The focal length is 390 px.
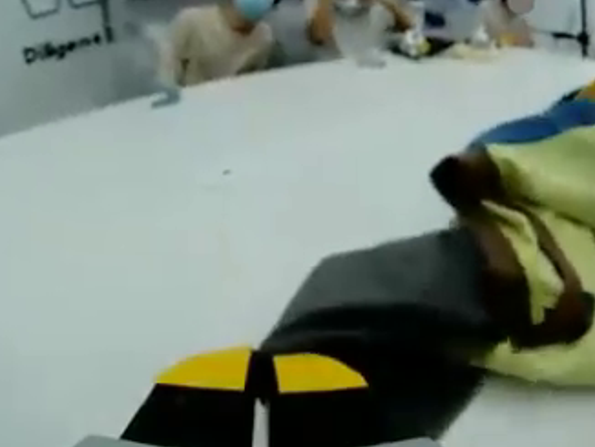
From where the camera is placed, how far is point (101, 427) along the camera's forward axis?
17.0 centimetres

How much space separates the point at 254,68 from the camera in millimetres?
1423

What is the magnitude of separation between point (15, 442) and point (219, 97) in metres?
0.764

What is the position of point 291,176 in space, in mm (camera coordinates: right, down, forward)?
(-7, -52, 428)

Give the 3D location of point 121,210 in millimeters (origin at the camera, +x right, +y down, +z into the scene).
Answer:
(-184, -11, 380)

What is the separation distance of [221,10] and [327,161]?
1158mm

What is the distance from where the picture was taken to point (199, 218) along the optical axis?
36.1 centimetres

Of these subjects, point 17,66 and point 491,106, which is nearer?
point 491,106

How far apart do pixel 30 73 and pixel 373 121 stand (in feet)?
7.741

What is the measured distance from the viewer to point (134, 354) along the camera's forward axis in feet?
0.716

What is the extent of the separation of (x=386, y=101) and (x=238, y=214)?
0.447 metres

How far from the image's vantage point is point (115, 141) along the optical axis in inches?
22.96

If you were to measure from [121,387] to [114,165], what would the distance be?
0.377 meters

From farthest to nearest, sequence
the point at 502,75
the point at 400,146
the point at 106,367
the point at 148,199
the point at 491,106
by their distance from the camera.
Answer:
the point at 502,75 → the point at 491,106 → the point at 400,146 → the point at 148,199 → the point at 106,367

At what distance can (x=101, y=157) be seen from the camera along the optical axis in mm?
522

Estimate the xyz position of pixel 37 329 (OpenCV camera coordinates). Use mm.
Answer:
(-184, 83, 229)

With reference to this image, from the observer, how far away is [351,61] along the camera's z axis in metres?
1.124

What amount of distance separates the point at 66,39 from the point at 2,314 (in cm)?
247.1

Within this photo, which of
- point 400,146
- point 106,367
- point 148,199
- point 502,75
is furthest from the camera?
point 502,75

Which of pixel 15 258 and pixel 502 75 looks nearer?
pixel 15 258

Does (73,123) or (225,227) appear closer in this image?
(225,227)

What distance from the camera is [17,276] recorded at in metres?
0.279

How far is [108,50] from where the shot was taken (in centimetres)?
216.1
